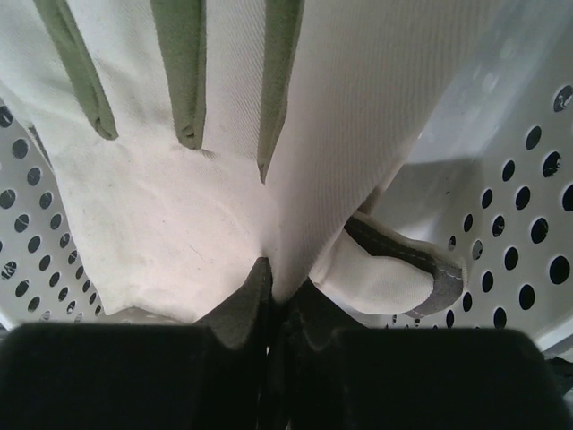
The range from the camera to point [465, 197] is 0.161 m.
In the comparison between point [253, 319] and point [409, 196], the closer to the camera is point [253, 319].
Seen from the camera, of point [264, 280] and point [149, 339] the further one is point [264, 280].
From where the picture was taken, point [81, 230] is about 0.175 m away.
